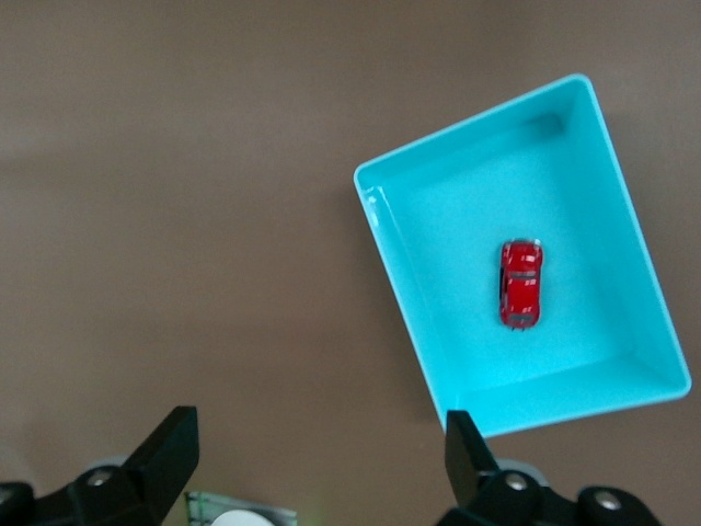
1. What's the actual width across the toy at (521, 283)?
4.3 centimetres.
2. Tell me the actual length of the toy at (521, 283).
10.4 centimetres.
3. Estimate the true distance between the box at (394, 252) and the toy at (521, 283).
15.0 centimetres.
